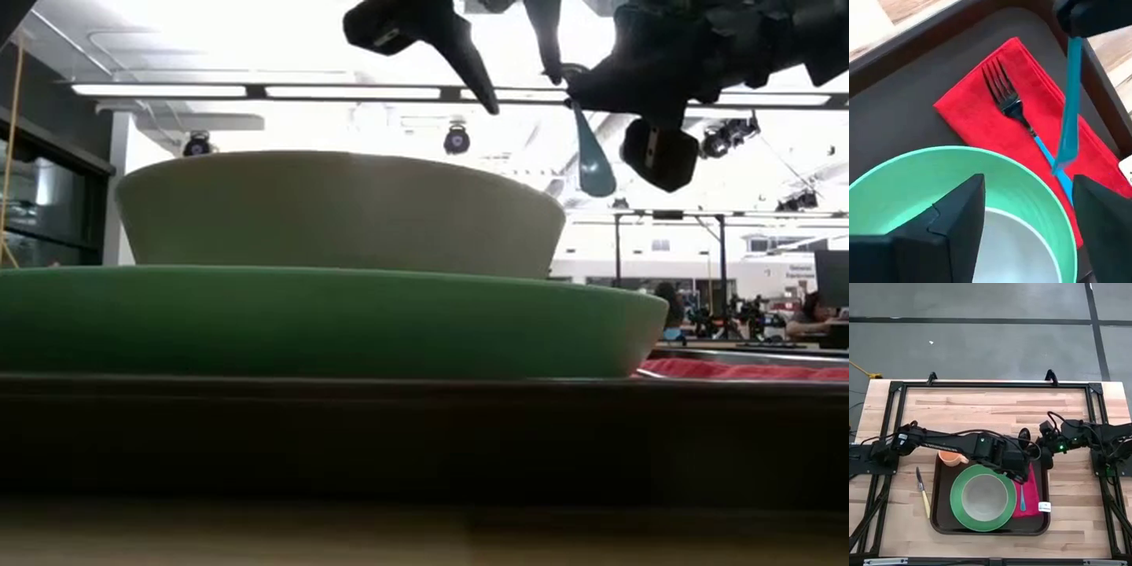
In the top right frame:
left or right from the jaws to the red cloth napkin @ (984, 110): Left
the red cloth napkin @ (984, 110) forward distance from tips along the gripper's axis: 16.8 cm
